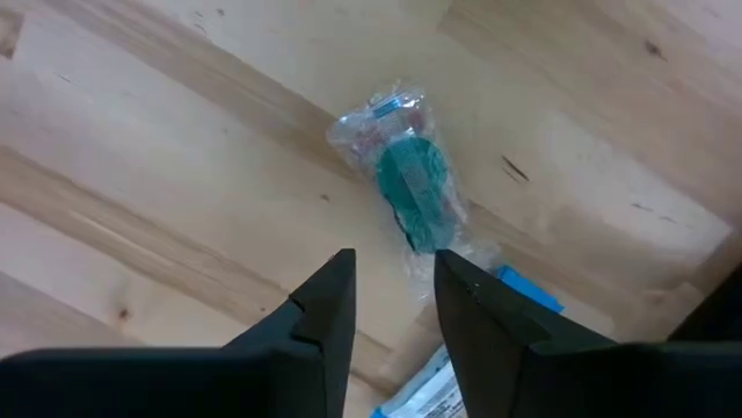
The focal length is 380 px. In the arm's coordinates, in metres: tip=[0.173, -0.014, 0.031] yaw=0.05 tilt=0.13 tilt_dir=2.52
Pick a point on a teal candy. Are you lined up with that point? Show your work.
Teal candy: at (410, 167)
Where the gripper would land: (406, 233)
Gap right in the image ≈ 0.001 m
Gap up in the image ≈ 0.024 m
Image right, in the arm's axes = (cos(yaw), sin(yaw)) = (cos(0.05), sin(0.05)) = (0.999, 0.050)
Image up, in the arm's axes = (-sin(yaw), cos(yaw)) = (-0.050, 0.999)
Move = gap right × image right + gap up × image up = 0.001 × (0.999, 0.050) + 0.024 × (-0.050, 0.999) = (0.000, 0.024) m
New position = tip + move = (0.173, -0.014) + (0.000, 0.024) = (0.173, 0.010) m
Distance to move = √(0.000² + 0.024²) = 0.024 m
Lined up (within 0.02 m)? 0.024 ≥ 0.02, so no
